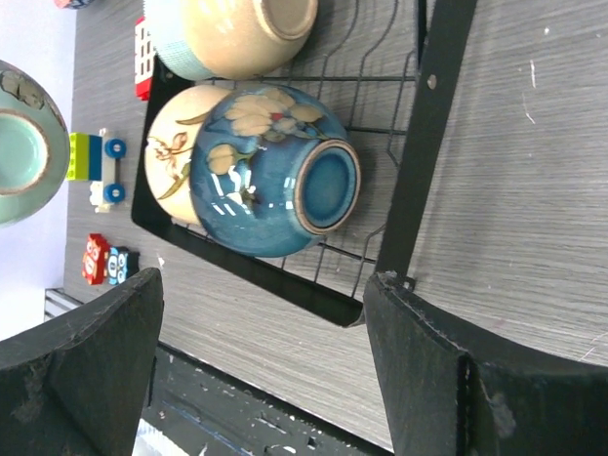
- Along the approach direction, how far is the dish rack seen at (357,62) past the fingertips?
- 23.1 cm forward.
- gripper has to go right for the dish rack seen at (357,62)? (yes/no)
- Yes
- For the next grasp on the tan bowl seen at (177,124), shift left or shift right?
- That's left.
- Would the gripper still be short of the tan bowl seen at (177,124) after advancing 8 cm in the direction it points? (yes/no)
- Yes
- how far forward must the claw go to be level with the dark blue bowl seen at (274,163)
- Around 10.1 cm forward.
